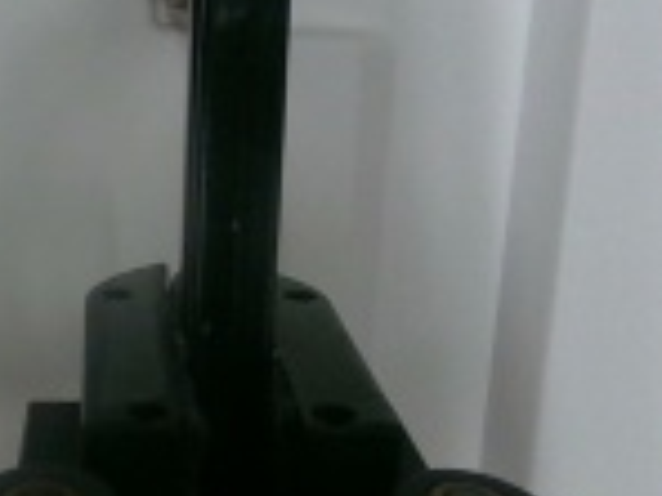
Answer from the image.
1. Camera distance of the handle at (239, 60)? Give it in mm. Leave out the unit.
79
2. Which is closer: pixel (601, 252), pixel (46, 51)?
pixel (46, 51)
3. Say the depth of pixel (46, 15). Give it in mm. Leave out the unit.
149
4. Would you say pixel (87, 163) or pixel (628, 471) is farther from the camera?
pixel (628, 471)
5. Now find how far pixel (140, 234) is from the handle at (239, 60). Give it in mm. Leave out the unit.
89
6. does pixel (543, 51) exceed 300 millimetres in distance from the camera
no
7. From where this photo was taken, how far away is pixel (140, 234)? Give it in mm. Leave out the unit.
163
